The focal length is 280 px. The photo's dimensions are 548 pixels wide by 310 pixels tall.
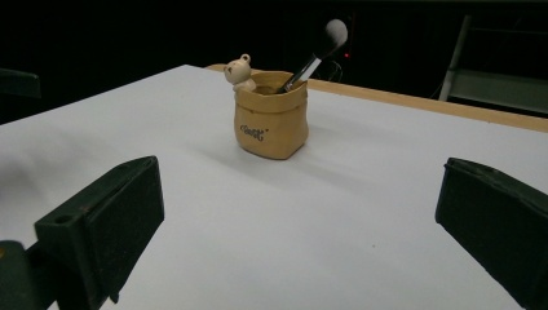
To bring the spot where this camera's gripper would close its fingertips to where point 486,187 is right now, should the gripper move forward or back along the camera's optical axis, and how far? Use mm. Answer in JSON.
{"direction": "back", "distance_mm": 41}

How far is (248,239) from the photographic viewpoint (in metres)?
0.220

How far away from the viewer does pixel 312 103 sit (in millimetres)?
432

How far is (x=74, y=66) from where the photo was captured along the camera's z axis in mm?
1029

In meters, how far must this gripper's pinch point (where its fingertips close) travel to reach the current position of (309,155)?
0.204

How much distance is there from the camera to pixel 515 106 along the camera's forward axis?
1335mm

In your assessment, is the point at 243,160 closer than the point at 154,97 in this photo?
Yes

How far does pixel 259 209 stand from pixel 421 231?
0.132 meters

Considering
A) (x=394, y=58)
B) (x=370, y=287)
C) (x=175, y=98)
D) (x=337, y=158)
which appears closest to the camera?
(x=370, y=287)

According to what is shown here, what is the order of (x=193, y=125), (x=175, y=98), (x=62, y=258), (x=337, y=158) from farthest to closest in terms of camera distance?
(x=175, y=98)
(x=193, y=125)
(x=337, y=158)
(x=62, y=258)

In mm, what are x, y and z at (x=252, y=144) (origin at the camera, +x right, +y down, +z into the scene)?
(-23, -12, 308)

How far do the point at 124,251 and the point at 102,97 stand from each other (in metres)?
0.544

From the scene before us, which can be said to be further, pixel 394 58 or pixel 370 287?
pixel 394 58

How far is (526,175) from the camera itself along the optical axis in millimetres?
262

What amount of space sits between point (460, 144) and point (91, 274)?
35.7cm

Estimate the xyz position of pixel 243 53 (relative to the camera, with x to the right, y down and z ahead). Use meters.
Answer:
(-0.167, -0.570, 1.578)

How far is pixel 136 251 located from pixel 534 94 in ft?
5.718

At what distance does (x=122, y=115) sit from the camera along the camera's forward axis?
0.443 metres

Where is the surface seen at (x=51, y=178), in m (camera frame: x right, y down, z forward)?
(-0.246, 0.027, 0.308)

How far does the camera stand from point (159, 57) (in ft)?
4.229

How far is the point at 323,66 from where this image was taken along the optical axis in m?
1.854

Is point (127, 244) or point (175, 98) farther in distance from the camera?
point (175, 98)

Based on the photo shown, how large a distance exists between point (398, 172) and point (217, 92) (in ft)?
1.121

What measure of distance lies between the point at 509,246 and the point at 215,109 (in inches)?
16.25

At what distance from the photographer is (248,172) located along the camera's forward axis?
11.62 inches

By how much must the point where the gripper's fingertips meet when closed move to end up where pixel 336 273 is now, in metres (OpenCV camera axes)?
(0.034, 0.074, 0.079)

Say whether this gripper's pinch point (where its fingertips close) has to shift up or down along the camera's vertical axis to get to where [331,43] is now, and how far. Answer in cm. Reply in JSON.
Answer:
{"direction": "up", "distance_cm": 10.9}
